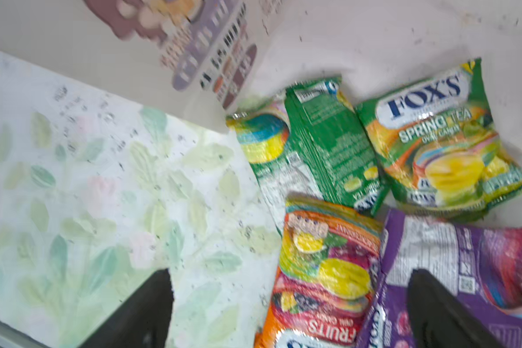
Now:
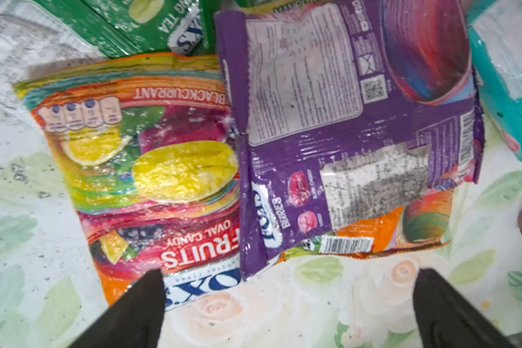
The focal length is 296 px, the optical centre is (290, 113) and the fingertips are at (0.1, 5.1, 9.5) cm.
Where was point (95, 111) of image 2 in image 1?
[316, 227]
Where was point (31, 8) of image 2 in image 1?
[305, 168]
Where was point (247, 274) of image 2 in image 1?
out of view
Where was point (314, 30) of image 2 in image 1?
[437, 234]
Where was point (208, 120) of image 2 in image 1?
[364, 256]
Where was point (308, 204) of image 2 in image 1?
[407, 337]
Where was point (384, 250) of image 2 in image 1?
out of view
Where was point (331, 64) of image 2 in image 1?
[444, 258]
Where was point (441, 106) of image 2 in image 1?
[509, 316]
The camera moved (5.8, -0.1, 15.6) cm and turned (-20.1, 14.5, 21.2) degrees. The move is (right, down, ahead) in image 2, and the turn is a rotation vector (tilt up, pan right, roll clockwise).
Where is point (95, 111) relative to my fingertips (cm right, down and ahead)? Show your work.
In image 1: (316, 227)
Lens distortion: small
With the camera's turn undone = (316, 227) rotated by (20.1, -14.5, -21.2) degrees = (261, 117)
Parallax in x = 261 - 95 = 166 px
Pixels from centre = 261 - 290 = -29 px
Depth = (focal length * move right - pixels from centre * move ahead) / parallax = (296 * 5.8 - (-29) * 15.6) / 166 = (1716.8 - (-452.4)) / 166 = 2169.2 / 166 = 13.1 cm
Right of the camera = (x - centre x) * depth / focal length = (95 - 290) * 13.1 / 296 = -8.6 cm
Down from the camera = (y - centre y) * depth / focal length = (111 - 113) * 13.1 / 296 = -0.1 cm
Offset = (right, down, depth) - fingertips = (-8.6, -0.1, 13.1) - (0.1, 5.1, 9.5) = (-8.7, -5.2, 3.6) cm
Between the fingers? no
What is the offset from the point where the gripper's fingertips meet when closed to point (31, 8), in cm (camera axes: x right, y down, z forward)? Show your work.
In image 1: (305, 168)
Lens distortion: small
With the camera's turn undone = (305, 168) rotated by (20.1, -14.5, -21.2) degrees = (230, 70)
Parallax in x = 230 - 31 = 199 px
Pixels from centre = 230 - 290 = -60 px
Depth = (focal length * move right - pixels from centre * move ahead) / parallax = (296 * 5.8 - (-60) * 15.6) / 199 = (1716.8 - (-936)) / 199 = 2652.8 / 199 = 13.3 cm
Right of the camera ~ -11.6 cm
Down from the camera ~ -4.4 cm
Offset = (right, down, depth) - fingertips = (-11.6, -4.4, 13.3) - (0.1, 5.1, 9.5) = (-11.7, -9.5, 3.8) cm
Between the fingers? no
